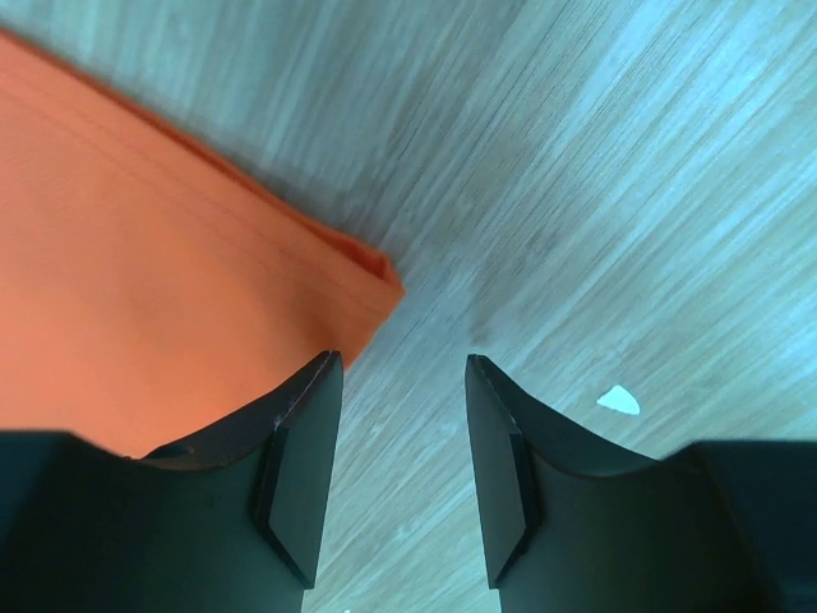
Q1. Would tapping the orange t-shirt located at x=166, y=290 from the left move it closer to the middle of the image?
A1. yes

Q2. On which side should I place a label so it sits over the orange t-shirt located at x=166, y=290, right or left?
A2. left

